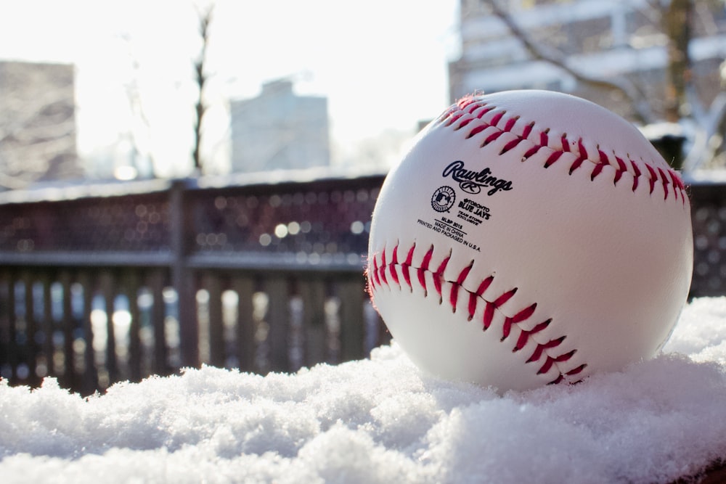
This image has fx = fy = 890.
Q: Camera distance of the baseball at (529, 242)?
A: 0.197 m
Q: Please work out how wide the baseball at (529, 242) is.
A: 0.073 m
